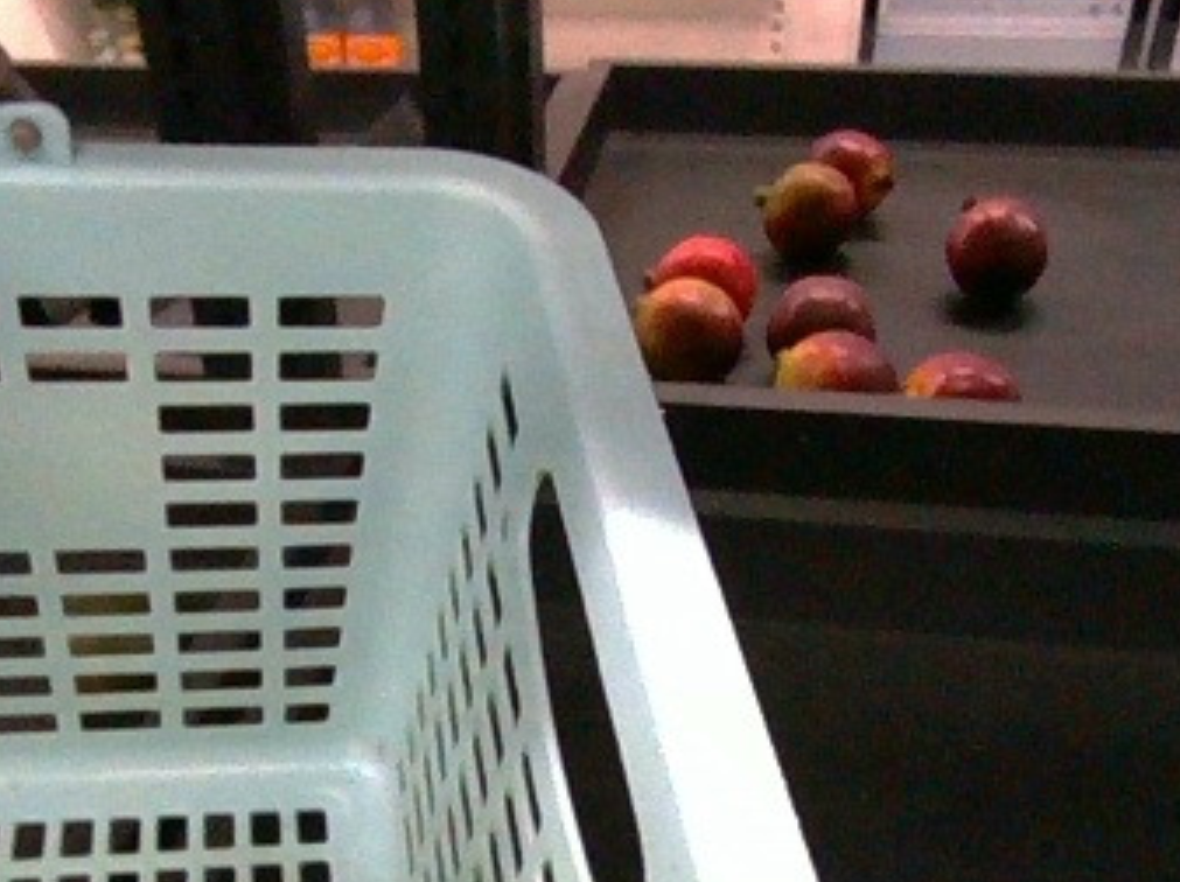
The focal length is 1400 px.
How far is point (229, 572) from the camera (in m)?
0.376
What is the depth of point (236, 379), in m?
0.350
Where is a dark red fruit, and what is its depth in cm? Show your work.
Pixel: (821, 302)
Endpoints: (767, 320), (870, 302)
Span in pixels = √((870 − 767)² + (320 − 302)²) = 105 px
Real span ≈ 7.2 cm
Depth = focal length × real span ÷ span in pixels = 1400 × 7.2 ÷ 105 = 96.0 cm
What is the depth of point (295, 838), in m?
0.409
